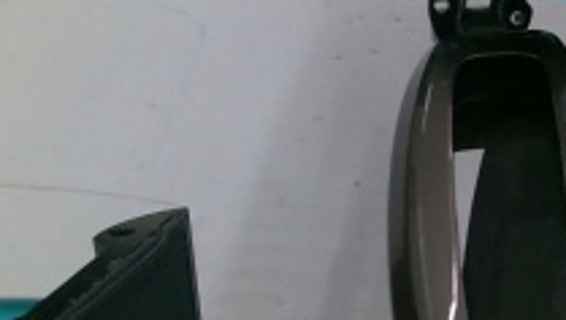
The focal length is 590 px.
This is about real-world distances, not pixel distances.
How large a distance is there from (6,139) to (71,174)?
1.91 inches

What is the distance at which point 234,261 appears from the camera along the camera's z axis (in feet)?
0.865

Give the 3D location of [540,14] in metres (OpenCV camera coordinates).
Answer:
(0.147, -0.084, 0.324)

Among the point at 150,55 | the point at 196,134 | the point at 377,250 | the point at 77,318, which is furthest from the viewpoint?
the point at 150,55

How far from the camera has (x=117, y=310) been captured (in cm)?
7.5

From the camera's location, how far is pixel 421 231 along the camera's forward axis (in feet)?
0.321

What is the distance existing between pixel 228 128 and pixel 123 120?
0.058 m

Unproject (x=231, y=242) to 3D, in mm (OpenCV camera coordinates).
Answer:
(-22, 37, 270)

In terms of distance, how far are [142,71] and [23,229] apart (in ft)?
0.356

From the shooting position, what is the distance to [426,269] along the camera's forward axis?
95 millimetres

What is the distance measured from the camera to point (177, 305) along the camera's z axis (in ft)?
0.292

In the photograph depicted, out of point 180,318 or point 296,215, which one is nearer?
point 180,318

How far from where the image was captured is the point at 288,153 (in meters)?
0.298

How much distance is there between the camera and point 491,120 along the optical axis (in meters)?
0.129

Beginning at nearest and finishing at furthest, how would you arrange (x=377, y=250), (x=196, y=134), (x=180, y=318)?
(x=180, y=318)
(x=377, y=250)
(x=196, y=134)

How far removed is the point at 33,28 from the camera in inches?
15.65

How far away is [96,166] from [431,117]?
0.232 metres

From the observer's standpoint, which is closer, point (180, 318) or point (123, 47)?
point (180, 318)

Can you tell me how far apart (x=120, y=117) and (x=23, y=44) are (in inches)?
3.85

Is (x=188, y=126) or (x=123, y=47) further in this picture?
(x=123, y=47)

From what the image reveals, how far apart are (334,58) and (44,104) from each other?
0.521ft

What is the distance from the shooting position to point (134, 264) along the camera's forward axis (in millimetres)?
79

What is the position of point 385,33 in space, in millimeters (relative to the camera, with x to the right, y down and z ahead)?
(60, -73, 342)
